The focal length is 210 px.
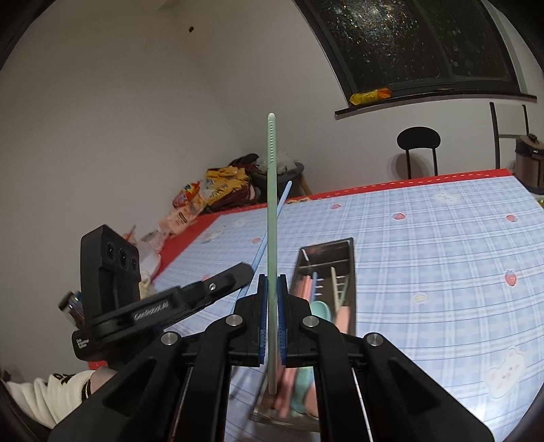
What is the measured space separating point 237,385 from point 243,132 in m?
1.515

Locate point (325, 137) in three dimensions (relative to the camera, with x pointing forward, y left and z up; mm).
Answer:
(1204, -348, 556)

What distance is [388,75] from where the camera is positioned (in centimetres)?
86.3

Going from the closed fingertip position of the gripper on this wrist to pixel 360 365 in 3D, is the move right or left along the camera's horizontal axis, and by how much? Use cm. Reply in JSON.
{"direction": "right", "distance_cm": 3.3}

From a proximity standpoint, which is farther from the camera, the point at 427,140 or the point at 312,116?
the point at 312,116

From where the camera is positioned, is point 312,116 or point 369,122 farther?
point 312,116

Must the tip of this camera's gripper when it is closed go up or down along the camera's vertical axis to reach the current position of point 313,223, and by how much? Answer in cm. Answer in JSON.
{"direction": "up", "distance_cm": 4.4}

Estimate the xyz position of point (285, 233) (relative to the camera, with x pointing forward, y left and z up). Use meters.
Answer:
(0.523, -0.037, -0.018)

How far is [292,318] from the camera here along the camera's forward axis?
86 mm

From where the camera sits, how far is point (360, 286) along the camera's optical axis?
28.9 cm

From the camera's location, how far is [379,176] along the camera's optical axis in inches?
46.27

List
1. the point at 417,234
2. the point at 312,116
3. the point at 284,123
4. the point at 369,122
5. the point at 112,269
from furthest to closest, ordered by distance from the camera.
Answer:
the point at 284,123 → the point at 312,116 → the point at 369,122 → the point at 417,234 → the point at 112,269

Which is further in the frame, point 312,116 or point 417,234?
point 312,116

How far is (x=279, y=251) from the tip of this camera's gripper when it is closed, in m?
0.339

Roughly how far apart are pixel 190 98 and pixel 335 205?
124.0 centimetres

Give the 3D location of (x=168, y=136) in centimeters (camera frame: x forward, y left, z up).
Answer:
(103.0, 59.2, 52.0)

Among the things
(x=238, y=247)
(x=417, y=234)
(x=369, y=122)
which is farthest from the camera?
(x=369, y=122)

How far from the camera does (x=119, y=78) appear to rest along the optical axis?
2.370ft

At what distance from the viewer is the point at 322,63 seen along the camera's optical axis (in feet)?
3.076

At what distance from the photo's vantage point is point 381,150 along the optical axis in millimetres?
1080

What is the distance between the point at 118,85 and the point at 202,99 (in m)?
0.636

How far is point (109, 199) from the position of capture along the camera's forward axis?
761mm

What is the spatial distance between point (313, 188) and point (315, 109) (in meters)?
0.541

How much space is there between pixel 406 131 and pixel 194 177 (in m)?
1.216

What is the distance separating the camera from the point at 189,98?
3.756ft

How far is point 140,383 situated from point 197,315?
378 millimetres

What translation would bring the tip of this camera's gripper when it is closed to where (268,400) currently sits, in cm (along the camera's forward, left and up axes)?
(4.6, 0.4, -16.1)
